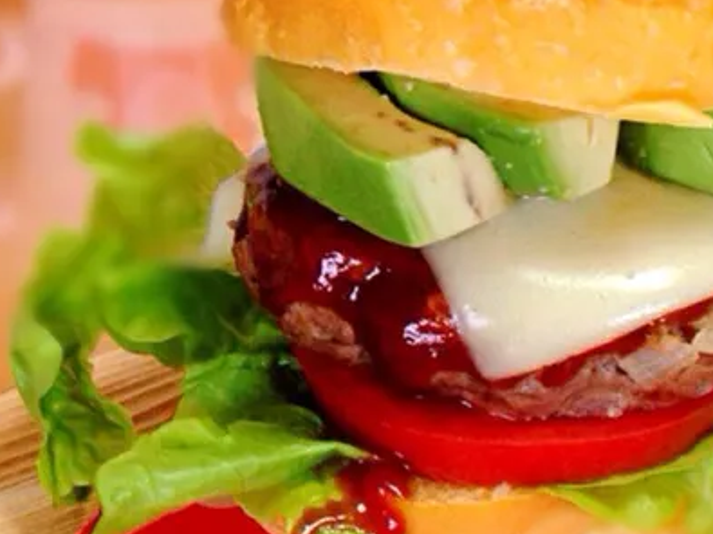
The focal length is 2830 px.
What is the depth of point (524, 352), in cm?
42.6
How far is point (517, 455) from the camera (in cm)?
43.1
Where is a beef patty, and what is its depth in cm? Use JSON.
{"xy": [425, 336], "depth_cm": 42.9}
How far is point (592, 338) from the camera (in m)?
0.427
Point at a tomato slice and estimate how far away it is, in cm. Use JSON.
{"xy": [502, 439], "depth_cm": 43.0}
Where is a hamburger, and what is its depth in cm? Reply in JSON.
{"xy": [506, 222], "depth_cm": 43.2}
